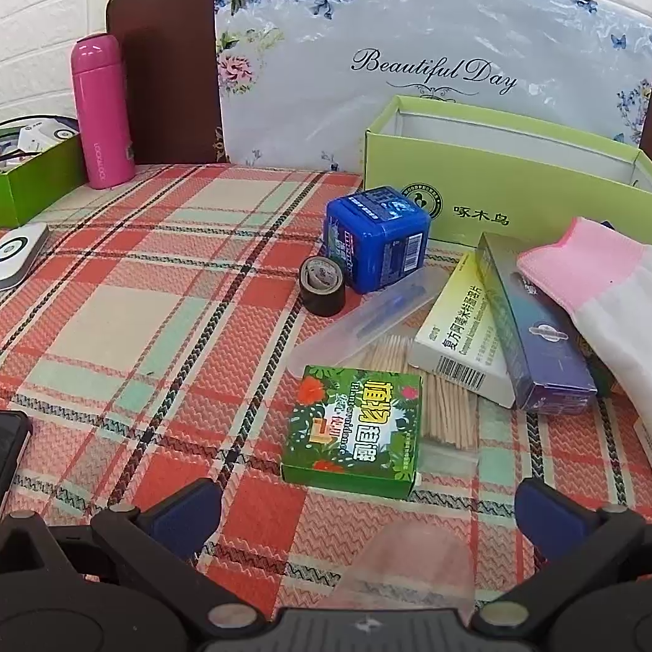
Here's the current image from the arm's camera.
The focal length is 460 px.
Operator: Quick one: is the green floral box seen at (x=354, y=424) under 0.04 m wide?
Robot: No.
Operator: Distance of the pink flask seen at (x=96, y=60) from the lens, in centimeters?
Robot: About 36.5 cm.
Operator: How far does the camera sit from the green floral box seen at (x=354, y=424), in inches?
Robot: About 8.4 in.
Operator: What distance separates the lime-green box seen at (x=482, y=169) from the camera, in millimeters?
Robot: About 321 mm.
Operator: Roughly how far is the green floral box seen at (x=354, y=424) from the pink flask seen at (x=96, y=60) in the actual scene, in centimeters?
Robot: About 50.4 cm.
